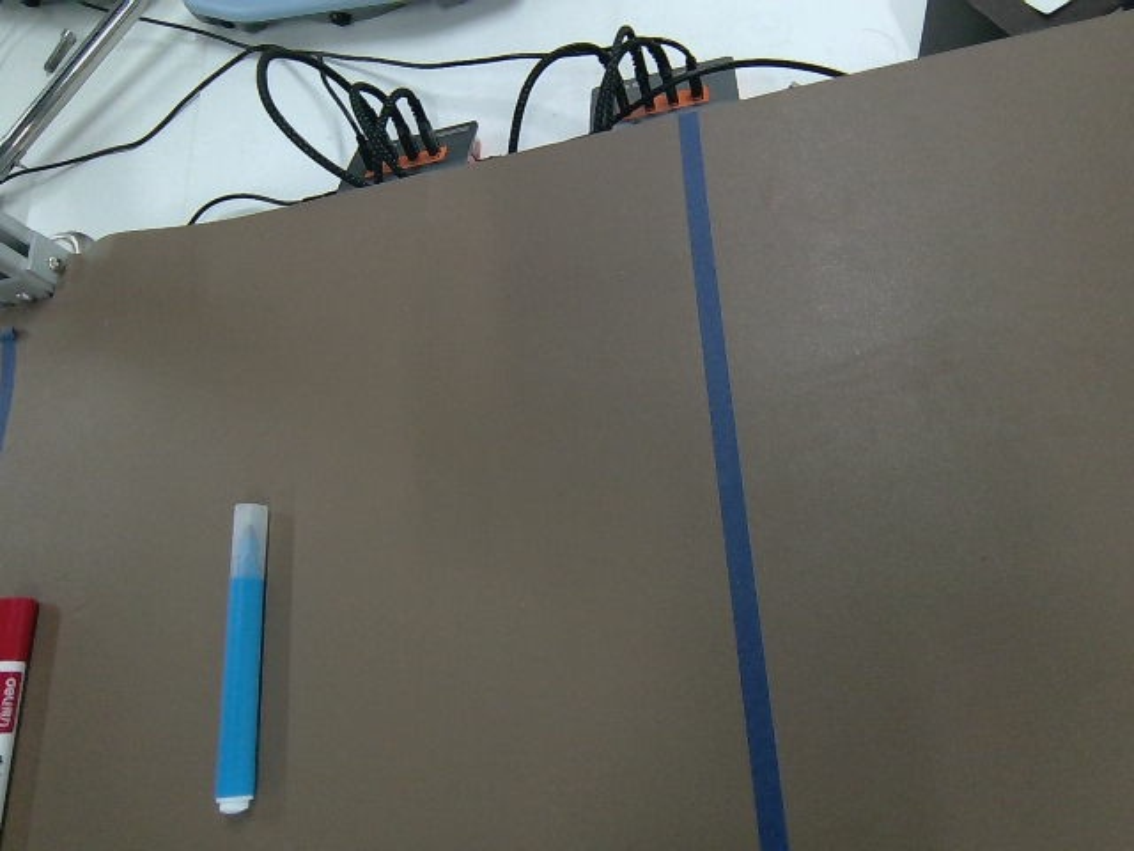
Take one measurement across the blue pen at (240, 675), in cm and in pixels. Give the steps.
Real size: about 13.3 cm
Opposite edges: (234, 813), (249, 505)
Size in pixels = sqrt((249 - 234)^2 + (813 - 505)^2) = 308 px
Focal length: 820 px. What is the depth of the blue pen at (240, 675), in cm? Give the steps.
Depth = focal length * real size / size in pixels = 820 * 13.3 / 308 = 35.4 cm
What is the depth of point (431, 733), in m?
0.340
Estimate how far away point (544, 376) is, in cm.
38.2
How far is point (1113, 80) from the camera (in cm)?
35.6
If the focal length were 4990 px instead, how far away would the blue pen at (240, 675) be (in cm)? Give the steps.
Depth = focal length * real size / size in pixels = 4990 * 13.3 / 308 = 215.5 cm
